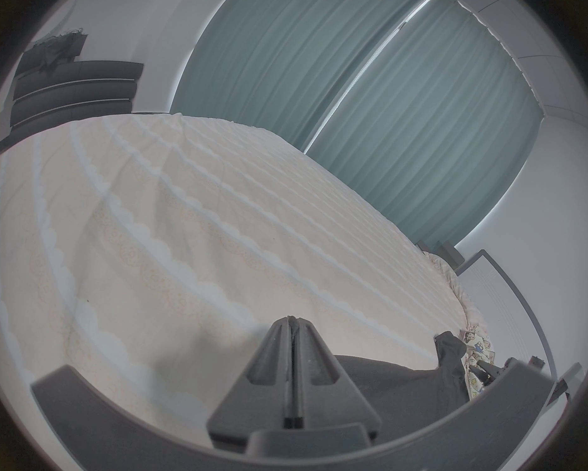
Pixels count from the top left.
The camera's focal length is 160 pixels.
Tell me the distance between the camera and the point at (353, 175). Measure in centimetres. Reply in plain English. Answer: 126.7 centimeters.
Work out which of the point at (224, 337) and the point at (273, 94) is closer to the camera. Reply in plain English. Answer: It's the point at (224, 337).
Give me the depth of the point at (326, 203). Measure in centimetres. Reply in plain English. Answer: I'd say 45.3 centimeters.
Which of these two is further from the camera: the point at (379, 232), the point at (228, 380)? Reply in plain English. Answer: The point at (379, 232) is deeper.
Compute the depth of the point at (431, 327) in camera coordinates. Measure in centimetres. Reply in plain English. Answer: Around 30.3 centimeters.
